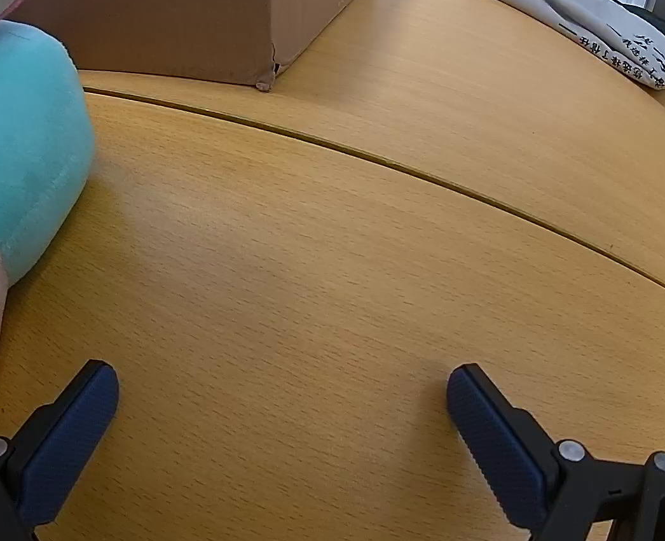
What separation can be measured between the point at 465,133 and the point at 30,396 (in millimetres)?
212

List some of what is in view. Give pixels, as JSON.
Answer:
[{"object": "folded grey cloth bag", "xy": [589, 13]}]

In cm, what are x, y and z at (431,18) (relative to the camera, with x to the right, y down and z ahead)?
(9.2, -21.2, 27.8)

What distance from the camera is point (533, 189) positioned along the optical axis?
16.0cm

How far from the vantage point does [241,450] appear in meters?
0.094

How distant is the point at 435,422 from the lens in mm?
105

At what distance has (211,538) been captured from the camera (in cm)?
8.0

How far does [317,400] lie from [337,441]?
0.042 ft

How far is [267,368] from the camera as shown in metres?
0.108

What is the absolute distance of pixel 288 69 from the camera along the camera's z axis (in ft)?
0.645

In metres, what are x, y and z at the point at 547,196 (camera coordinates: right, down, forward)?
(0.100, -0.032, 0.159)

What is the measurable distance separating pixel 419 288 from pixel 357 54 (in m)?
0.163

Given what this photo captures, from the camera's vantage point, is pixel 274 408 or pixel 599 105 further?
pixel 599 105

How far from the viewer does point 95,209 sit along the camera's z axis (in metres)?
0.133

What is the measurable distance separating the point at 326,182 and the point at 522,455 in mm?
116

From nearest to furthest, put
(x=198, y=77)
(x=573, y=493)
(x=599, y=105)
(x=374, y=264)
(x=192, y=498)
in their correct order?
1. (x=573, y=493)
2. (x=192, y=498)
3. (x=374, y=264)
4. (x=198, y=77)
5. (x=599, y=105)

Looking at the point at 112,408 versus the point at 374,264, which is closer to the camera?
the point at 112,408

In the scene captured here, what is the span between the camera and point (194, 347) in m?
0.108
